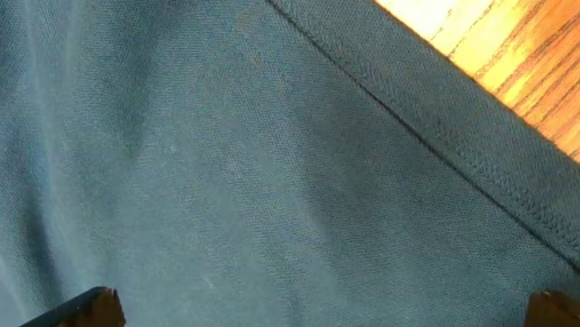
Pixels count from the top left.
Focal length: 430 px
How far apart are the point at <295, 19> and the stitched hem @ <487, 175> in real space, point to point?

approximately 8.6 cm

In terms of depth, which comes first from the camera: the point at <271, 310> or the point at <314, 14>?

the point at <314, 14>

How far does the camera sit from the point at <194, 180>?

approximately 19.6 cm

What distance separates the stitched hem @ <487, 175> from the camera?

approximately 14.3 cm

Could you estimate how far the point at <295, 19> is from the camera?

approximately 15.1 cm

What's the length of the vector from the point at <315, 34> to the point at <314, 14>?

approximately 0.7 cm

Work out how far the point at <315, 34> is from the camera's viewpoint.

approximately 15.0 cm

Camera-to-point at <288, 218> range?

approximately 18.2 cm

